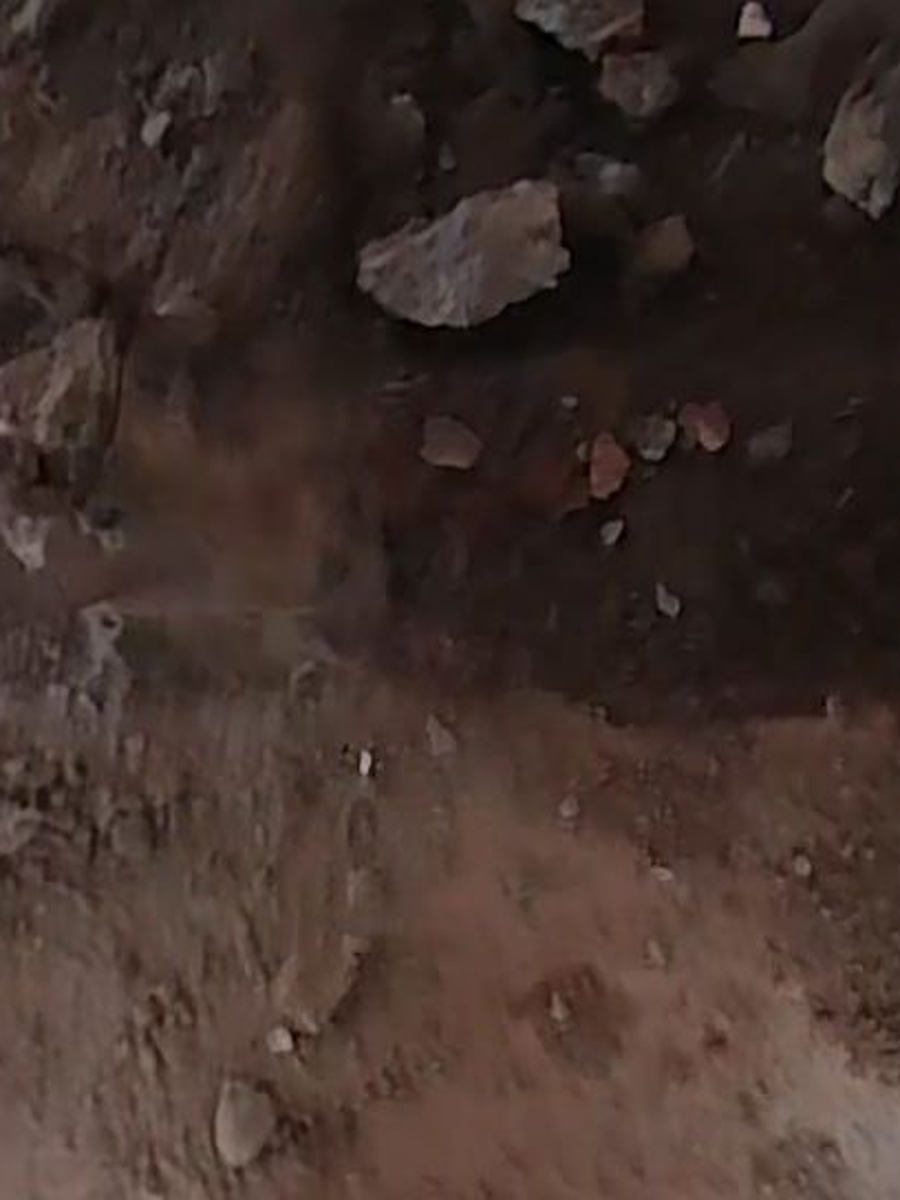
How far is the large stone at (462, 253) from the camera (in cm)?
46.6
